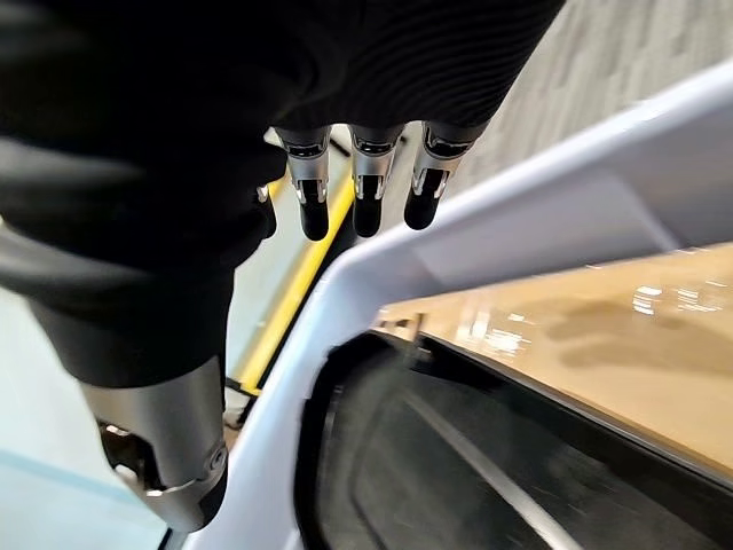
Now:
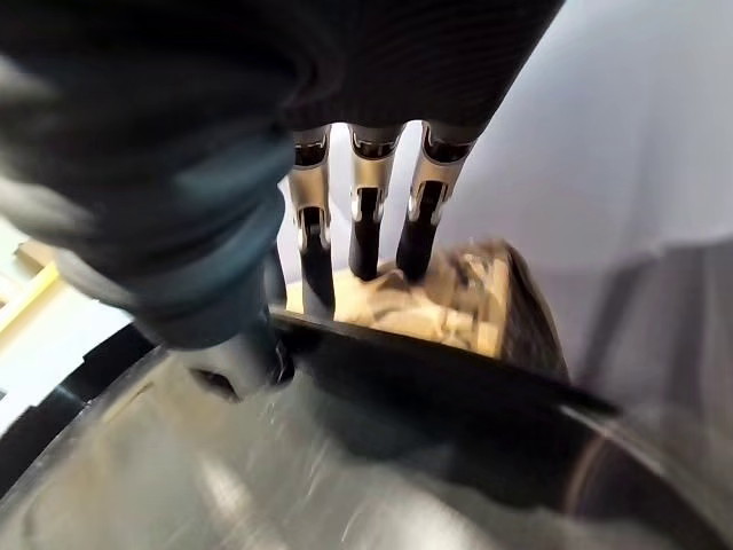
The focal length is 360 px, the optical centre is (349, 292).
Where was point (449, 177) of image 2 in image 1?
on the gripper
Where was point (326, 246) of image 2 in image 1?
moved
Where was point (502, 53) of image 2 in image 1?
on the gripper
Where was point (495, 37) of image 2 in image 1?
on the gripper
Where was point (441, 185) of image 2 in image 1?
on the gripper
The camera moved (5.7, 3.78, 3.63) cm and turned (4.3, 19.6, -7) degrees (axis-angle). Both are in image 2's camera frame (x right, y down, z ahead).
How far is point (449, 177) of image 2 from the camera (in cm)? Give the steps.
In image 1: it moves with the camera, so can't triangulate
Estimated depth: about 11.7 cm
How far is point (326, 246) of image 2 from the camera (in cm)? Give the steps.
In image 1: it moved, so can't triangulate
Estimated depth: about 14.1 cm
